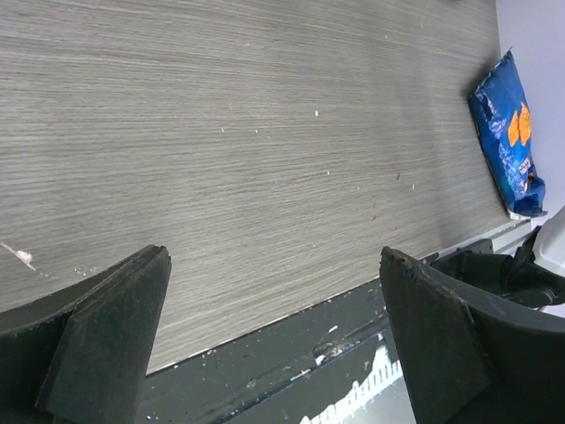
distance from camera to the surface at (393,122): 45.5 cm.
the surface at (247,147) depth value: 31.8 cm.
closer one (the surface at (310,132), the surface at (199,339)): The surface at (199,339).
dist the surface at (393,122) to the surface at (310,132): 14.7 cm.
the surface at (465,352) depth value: 8.2 cm.
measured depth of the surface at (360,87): 41.7 cm.
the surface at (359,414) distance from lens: 39.3 cm.
